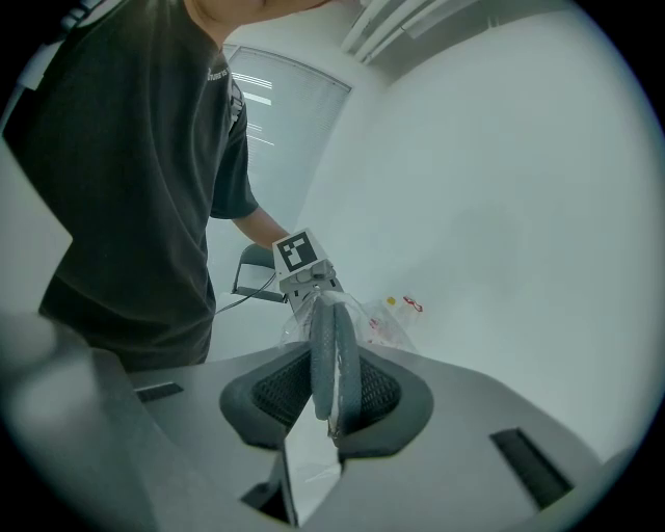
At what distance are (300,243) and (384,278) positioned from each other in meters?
0.446

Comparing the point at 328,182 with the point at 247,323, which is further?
the point at 328,182

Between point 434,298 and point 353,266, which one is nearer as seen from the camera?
point 434,298

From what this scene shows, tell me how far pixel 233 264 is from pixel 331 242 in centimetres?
99.0

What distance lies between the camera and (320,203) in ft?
4.286

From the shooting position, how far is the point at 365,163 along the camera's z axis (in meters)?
0.933

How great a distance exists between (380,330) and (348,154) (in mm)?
1298

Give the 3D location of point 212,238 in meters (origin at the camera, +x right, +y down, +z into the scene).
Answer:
(-1.065, -0.211, 1.211)

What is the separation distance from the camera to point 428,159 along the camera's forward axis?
20.08 inches

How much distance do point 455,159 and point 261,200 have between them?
4.263 ft

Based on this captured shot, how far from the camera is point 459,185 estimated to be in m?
0.386

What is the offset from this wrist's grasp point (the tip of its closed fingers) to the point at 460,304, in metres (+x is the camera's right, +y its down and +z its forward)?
(0.343, 0.058, 0.225)

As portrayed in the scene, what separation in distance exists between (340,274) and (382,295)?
1.124 ft

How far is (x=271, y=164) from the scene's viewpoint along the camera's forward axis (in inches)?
43.83

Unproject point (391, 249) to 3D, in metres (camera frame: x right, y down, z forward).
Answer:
(0.242, -0.049, 0.606)

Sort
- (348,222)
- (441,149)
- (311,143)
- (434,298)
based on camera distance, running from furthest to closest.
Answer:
(311,143) > (348,222) > (441,149) > (434,298)

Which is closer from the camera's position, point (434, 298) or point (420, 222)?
point (434, 298)

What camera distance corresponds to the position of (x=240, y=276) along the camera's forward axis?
1354mm

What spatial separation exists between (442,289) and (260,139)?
1.509 m

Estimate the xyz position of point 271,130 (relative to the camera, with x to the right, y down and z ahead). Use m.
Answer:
(-0.476, -1.059, 1.001)

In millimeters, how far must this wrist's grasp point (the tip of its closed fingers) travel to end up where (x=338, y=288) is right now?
176

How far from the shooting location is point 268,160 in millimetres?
1093

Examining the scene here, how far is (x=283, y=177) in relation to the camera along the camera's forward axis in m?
1.176

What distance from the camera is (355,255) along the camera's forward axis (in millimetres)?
811

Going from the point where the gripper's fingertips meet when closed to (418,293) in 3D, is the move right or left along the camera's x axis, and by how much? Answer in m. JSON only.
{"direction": "right", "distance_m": 0.283}

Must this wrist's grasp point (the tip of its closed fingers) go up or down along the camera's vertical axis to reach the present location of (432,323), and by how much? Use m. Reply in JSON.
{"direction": "down", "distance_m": 0.123}

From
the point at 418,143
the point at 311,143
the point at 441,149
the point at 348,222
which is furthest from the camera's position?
the point at 311,143
